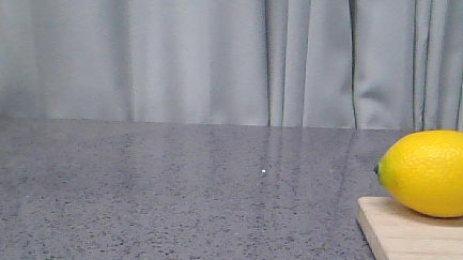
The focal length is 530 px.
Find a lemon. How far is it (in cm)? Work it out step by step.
Location: (444, 173)
Edges: (441, 130), (441, 216)
Size in pixels = 216 − 130 = 86 px
Physical size ≈ 6.4 cm
Distance from the camera = focal length × physical size / size in pixels = 530 × 6.4 / 86 = 39.4 cm
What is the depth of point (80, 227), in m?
0.400
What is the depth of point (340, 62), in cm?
71.2
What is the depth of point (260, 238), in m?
0.395
